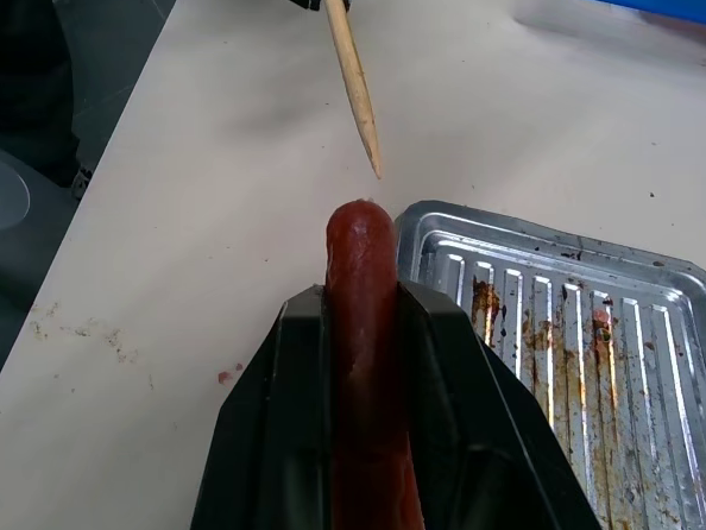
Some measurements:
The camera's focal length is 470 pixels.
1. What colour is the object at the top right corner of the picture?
Bright blue
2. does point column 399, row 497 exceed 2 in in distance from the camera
Yep.
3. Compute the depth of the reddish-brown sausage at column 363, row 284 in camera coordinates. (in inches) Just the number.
3
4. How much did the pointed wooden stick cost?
Can't tell from the photo
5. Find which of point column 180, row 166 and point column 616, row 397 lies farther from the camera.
point column 180, row 166
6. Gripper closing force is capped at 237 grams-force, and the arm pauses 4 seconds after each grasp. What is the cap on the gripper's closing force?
237 grams-force
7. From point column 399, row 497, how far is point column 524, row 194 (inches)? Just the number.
7
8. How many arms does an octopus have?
An octopus has eight arms.
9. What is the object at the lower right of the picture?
It is a ridged metal tray with brown stains on it.
